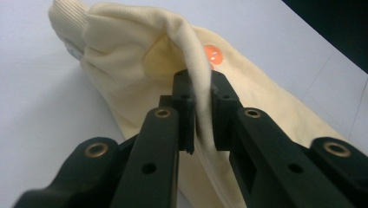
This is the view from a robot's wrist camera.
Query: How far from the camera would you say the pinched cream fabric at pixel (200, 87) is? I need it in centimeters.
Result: 10.0 cm
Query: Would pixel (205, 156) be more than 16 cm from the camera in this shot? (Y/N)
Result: N
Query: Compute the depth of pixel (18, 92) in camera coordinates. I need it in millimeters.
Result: 154 mm
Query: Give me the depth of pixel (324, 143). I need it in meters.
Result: 0.065 m
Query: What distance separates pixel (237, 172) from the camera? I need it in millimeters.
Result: 82 mm
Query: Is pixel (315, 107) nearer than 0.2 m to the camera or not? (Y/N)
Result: N
